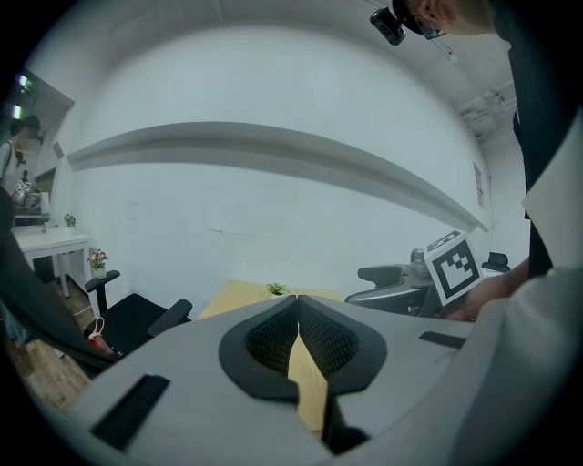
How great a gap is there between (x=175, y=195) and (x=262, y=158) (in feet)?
1.744

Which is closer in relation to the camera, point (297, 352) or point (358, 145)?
point (297, 352)

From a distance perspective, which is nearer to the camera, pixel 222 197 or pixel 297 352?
pixel 297 352

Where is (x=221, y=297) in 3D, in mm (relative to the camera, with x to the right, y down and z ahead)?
(-290, 268, 492)

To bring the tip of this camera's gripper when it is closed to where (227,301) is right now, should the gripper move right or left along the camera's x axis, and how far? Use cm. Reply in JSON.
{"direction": "left", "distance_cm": 26.4}

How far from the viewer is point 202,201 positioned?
0.642 meters

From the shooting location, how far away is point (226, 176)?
0.656 metres

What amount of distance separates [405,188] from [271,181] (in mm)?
947

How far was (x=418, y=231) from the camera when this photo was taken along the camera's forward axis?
852 millimetres

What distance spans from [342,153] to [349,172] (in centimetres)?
13.7

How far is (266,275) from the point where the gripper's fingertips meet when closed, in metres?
0.636

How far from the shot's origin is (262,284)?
2.286 feet

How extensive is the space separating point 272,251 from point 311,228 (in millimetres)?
239

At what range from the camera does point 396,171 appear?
0.678m

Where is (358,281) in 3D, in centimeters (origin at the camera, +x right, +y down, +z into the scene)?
(40.8, 31.4, 78.5)

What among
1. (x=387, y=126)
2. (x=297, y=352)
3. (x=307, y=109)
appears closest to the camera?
(x=297, y=352)

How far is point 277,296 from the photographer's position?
21.34 inches

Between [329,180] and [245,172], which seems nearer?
[245,172]

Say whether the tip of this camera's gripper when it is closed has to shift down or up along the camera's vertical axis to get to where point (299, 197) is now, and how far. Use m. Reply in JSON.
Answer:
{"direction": "up", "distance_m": 0.232}

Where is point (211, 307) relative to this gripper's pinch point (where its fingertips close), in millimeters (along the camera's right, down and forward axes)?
(-295, 214, 298)

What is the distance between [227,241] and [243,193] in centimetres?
26.3

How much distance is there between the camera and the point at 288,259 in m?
0.715

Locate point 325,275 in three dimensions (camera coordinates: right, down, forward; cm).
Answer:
(18.4, 24.9, 74.9)

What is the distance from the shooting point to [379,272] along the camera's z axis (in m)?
0.223

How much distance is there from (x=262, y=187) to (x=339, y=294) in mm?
756

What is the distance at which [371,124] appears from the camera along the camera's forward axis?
1.897ft

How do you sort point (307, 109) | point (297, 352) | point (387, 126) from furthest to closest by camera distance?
point (387, 126) → point (307, 109) → point (297, 352)
